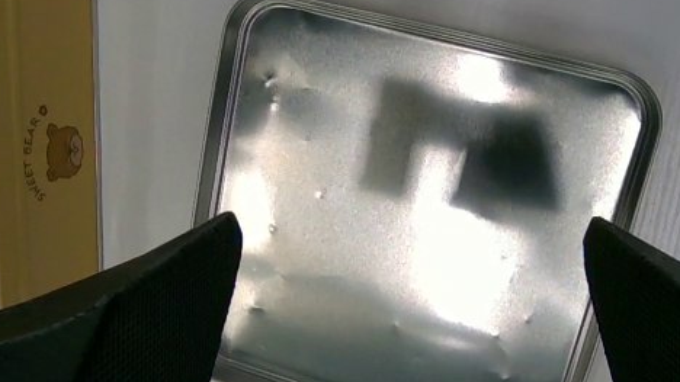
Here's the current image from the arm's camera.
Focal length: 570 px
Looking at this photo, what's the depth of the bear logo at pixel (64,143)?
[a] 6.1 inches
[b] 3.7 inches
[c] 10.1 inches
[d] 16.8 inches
[c] 10.1 inches

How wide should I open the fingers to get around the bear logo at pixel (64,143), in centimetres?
1.7 centimetres.

